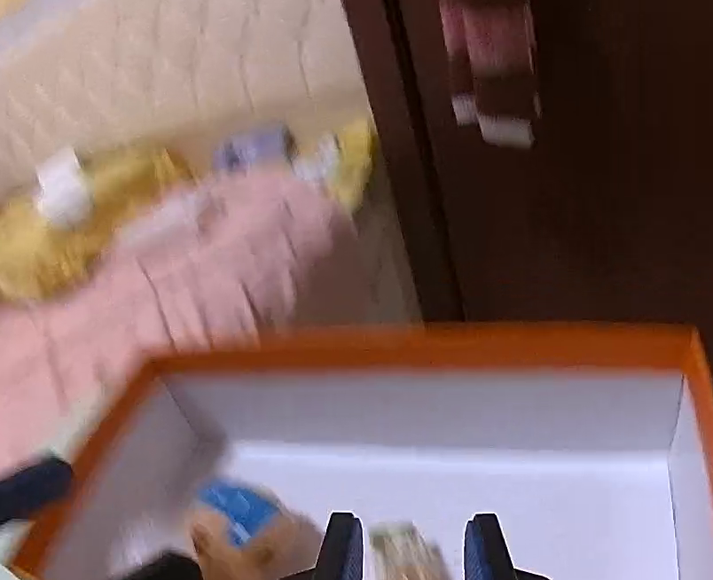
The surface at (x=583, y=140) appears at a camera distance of 0.688 m.
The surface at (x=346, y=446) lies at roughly 0.245 m from the camera.
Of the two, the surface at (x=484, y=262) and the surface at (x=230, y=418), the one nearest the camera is the surface at (x=230, y=418).
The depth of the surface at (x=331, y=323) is 0.697 m.
